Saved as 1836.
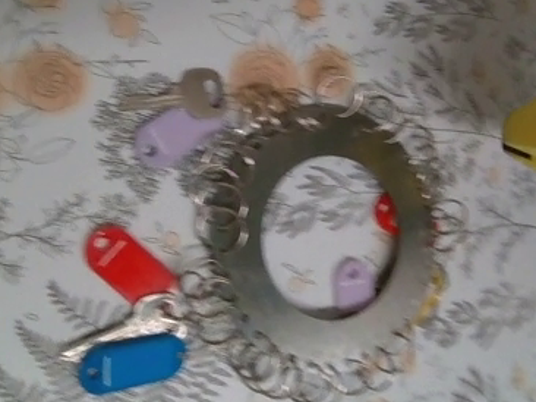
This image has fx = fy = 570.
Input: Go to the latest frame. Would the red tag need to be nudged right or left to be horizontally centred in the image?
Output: right
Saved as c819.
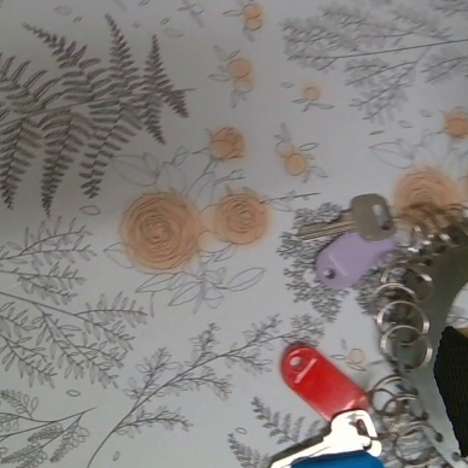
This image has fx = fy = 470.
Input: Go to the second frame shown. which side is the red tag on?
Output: right
